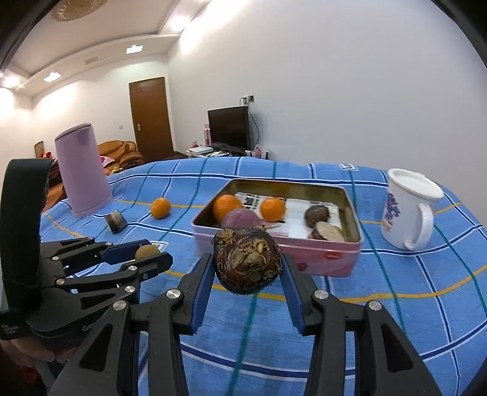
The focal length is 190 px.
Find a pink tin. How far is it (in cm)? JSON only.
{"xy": [317, 257], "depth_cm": 18.3}
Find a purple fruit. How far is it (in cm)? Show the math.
Location: (240, 217)
Opposite edges: (223, 218), (259, 218)
Apparent size = 259 - 223 = 36 px
Real size ≈ 4.4 cm
Distance = focal length · real size / apparent size = 190 · 4.4 / 36 = 23.2 cm
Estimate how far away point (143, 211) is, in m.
0.35
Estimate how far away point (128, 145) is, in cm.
310.6
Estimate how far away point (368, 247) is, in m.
0.22
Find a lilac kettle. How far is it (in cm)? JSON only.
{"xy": [88, 191], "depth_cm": 34.9}
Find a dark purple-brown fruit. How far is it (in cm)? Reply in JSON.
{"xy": [247, 261], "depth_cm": 10.3}
